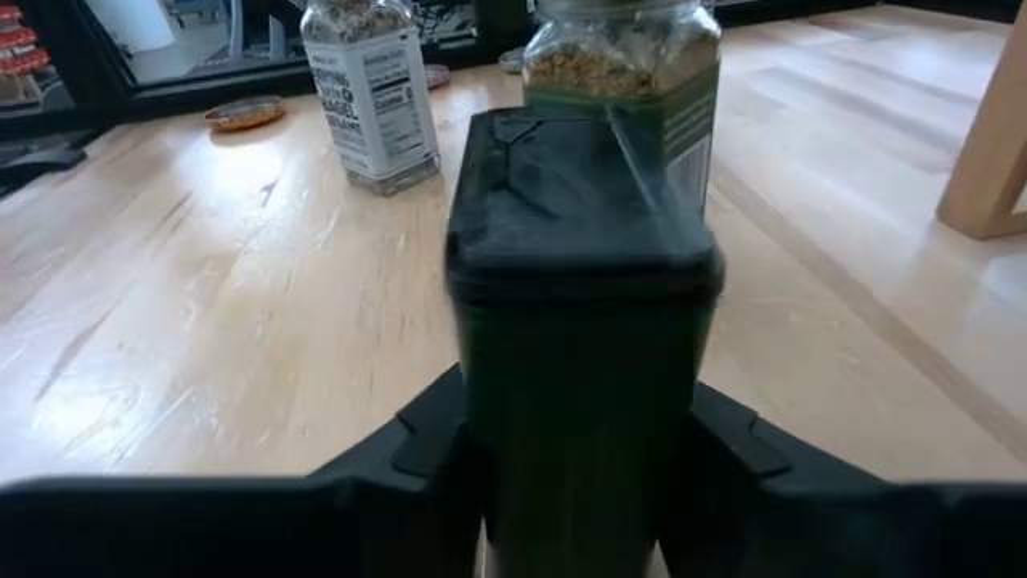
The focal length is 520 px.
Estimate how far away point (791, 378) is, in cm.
14.4
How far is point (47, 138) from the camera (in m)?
0.445
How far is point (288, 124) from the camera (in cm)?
39.8
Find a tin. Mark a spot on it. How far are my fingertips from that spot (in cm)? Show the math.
Where the fingertips would meet: at (560, 375), depth ≈ 10.9 cm
Tin: at (581, 273), depth ≈ 5.4 cm
Forward = object depth - fingertip depth = 5.4 - 10.9 = -5.5 cm
Right of the fingertips ≈ -0.3 cm
Down from the fingertips ≈ -2.0 cm
Straight-line distance = sqrt(forward^2 + right^2 + down^2) = sqrt((-5.5)^2 + (-0.3)^2 + (-2.0)^2) = 5.9 cm
